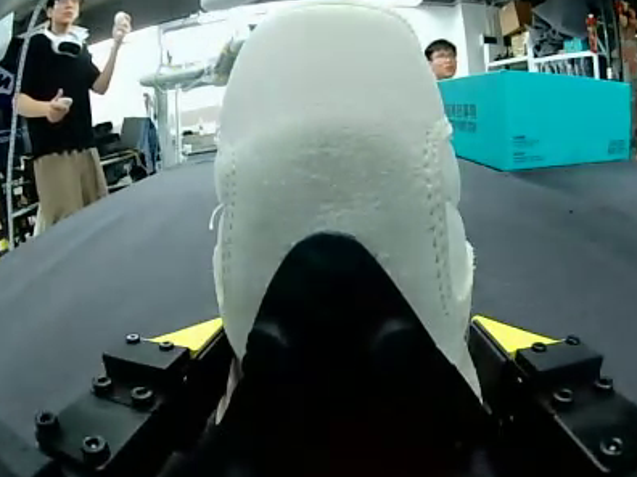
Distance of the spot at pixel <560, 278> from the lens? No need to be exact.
about 15 cm
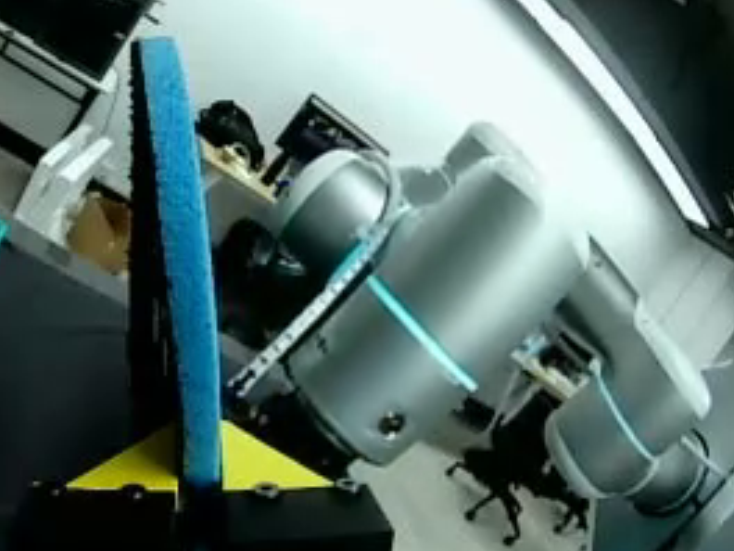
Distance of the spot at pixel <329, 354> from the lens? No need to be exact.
about 34 cm
